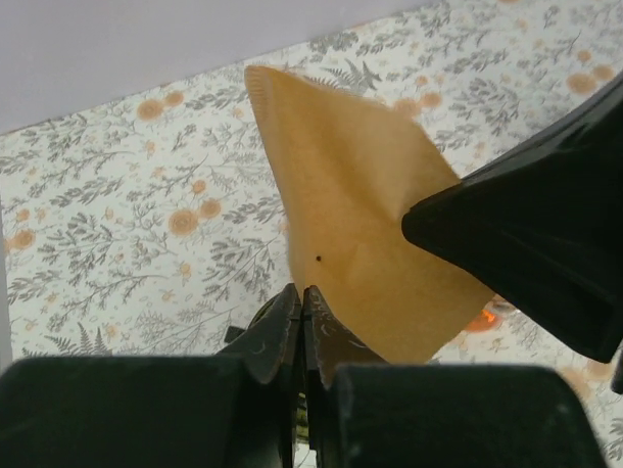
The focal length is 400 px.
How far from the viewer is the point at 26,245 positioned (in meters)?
0.534

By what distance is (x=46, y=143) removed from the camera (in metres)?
0.594

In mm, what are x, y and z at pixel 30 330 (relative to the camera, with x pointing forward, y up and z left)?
(492, -122, 355)

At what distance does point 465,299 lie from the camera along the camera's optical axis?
15.9cm

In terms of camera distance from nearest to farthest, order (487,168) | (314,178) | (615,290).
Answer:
(615,290) → (487,168) → (314,178)

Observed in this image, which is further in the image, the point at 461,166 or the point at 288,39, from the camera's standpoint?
the point at 288,39

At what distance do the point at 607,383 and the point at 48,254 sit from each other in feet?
2.316

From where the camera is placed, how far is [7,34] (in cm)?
47.8

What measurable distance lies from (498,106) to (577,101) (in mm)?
113

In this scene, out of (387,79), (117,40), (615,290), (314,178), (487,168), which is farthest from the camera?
(387,79)

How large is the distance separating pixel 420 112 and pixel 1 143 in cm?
63.3

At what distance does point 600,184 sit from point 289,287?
0.298ft

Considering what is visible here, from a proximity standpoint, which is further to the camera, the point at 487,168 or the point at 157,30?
the point at 157,30

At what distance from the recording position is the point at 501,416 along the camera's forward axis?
0.103 feet

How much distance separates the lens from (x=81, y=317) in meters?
0.495

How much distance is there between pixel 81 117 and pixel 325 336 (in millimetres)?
662

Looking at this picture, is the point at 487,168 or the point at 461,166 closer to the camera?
the point at 487,168

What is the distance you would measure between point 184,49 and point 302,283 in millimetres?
560

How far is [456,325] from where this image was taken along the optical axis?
160mm

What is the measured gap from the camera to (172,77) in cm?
61.8

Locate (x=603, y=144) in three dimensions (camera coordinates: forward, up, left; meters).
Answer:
(0.087, 0.019, -0.063)

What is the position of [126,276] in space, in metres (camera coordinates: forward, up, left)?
(0.513, -0.055, 0.241)

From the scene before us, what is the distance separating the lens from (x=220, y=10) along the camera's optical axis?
548 millimetres
